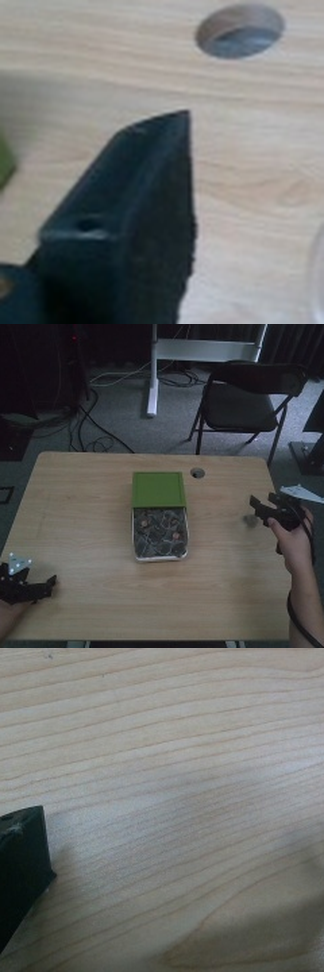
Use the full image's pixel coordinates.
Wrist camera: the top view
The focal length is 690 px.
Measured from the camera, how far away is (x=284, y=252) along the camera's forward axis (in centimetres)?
27.0

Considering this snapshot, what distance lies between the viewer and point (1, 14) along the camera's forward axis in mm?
445

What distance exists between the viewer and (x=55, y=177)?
0.33 m

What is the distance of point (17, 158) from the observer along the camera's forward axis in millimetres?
349

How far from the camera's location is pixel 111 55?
389 mm

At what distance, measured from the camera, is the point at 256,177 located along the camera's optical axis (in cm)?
29.9

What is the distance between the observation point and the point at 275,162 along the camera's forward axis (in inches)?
11.93

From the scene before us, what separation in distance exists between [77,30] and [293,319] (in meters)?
0.23

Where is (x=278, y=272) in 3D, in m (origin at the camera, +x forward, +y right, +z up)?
(0.265, 0.046, -0.043)

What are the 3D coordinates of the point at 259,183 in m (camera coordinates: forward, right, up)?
(0.297, 0.043, -0.010)

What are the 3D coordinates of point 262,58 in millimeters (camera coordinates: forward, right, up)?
(353, 53, 54)

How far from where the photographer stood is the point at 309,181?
0.952ft

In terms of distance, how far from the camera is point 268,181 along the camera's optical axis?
0.30 m
